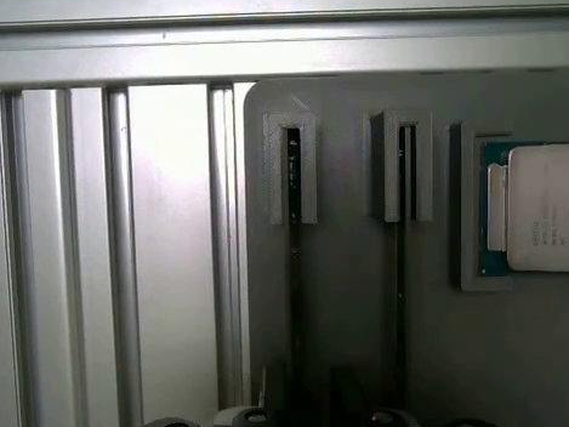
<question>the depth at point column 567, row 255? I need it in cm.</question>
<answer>The camera is 16.0 cm from point column 567, row 255.</answer>
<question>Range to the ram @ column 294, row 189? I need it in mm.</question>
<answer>About 150 mm from the camera.</answer>
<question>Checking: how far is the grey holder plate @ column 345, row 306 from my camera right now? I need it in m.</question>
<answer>About 0.174 m from the camera.</answer>
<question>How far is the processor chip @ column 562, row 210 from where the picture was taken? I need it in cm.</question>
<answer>The camera is 15.8 cm from the processor chip @ column 562, row 210.</answer>
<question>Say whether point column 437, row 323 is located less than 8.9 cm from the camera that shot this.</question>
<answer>No.</answer>
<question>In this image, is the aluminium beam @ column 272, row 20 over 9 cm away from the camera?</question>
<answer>Yes.</answer>
